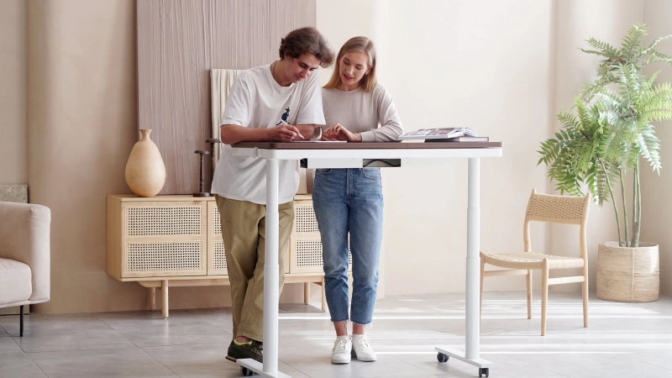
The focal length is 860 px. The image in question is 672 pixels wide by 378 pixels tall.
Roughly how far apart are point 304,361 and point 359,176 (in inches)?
35.9

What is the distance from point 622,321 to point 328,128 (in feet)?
8.08

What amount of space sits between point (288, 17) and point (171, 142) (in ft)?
3.59

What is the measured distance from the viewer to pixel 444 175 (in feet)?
20.0

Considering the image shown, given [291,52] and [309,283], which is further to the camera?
[309,283]

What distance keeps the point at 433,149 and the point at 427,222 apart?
267 cm

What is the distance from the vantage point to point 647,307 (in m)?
5.66

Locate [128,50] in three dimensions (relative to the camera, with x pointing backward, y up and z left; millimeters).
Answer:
(-5195, 838, 1261)

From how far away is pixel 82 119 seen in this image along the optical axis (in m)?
5.11

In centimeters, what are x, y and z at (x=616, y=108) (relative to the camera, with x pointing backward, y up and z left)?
(-577, 54, -189)

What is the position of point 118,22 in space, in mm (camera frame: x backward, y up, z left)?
(-5164, 1005, 1314)

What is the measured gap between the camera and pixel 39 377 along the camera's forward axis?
11.9 ft

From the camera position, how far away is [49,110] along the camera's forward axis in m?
5.04

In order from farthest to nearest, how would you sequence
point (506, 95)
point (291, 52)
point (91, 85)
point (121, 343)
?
1. point (506, 95)
2. point (91, 85)
3. point (121, 343)
4. point (291, 52)

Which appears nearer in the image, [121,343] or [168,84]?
[121,343]

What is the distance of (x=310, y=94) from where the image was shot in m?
3.66

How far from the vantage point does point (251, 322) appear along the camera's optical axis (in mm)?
3662

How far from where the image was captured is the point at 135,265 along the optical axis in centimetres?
495

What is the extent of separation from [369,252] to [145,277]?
174 centimetres

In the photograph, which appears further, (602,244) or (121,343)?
(602,244)

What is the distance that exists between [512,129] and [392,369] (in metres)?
2.90

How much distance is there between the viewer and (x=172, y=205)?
16.4 ft

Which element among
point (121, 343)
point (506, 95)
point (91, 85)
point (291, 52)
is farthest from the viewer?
point (506, 95)
